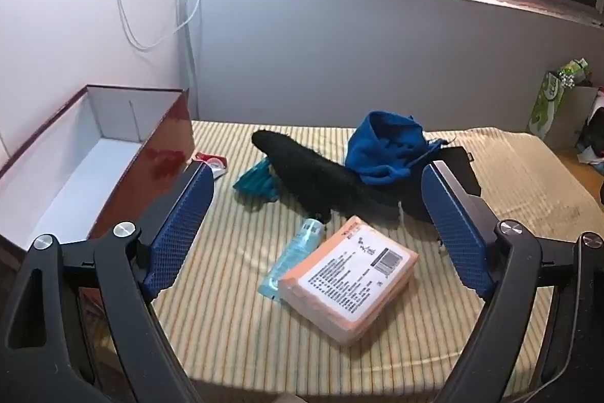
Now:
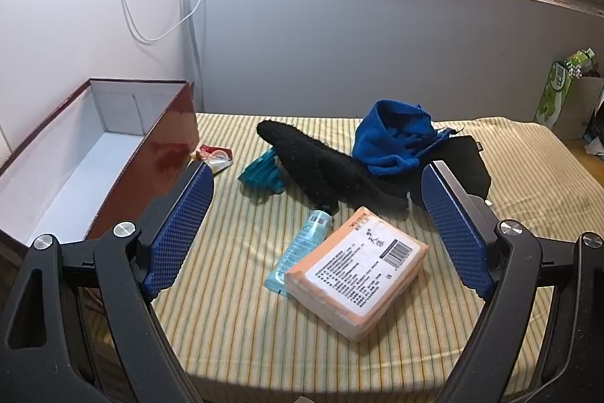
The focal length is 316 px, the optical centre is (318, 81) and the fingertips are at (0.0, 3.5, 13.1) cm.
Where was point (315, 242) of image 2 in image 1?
[308, 250]
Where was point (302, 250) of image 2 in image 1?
[295, 257]
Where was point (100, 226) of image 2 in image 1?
[99, 228]
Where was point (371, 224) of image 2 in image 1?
[362, 233]
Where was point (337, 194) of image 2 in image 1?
[329, 203]
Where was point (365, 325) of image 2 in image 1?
[357, 330]
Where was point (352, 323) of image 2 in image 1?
[344, 328]
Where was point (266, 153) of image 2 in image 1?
[261, 162]
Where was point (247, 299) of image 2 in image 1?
[241, 304]
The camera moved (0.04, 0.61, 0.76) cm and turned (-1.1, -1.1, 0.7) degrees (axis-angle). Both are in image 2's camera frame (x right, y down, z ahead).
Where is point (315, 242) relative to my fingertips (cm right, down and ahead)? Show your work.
Match in image 1: (308, 250)
Lens distortion: too large to triangulate
Depth by eye ~ 29.1 cm
Right of the camera ~ -0.3 cm
Down from the camera ~ 16.4 cm
From the fingertips = (right, down, depth) - fingertips = (-0.3, 16.4, 29.1) - (0.0, 3.5, 13.1) = (-0.3, 12.9, 16.0) cm
Between the fingers? no
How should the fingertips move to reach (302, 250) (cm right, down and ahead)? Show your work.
Match in image 1: (295, 257)
Lens distortion: too large to triangulate
Depth by eye ~ 28.4 cm
Right of the camera ~ -1.7 cm
Down from the camera ~ 17.0 cm
From the fingertips = (right, down, depth) - fingertips = (-1.7, 17.0, 28.4) - (0.0, 3.5, 13.1) = (-1.7, 13.5, 15.3) cm
Between the fingers? no
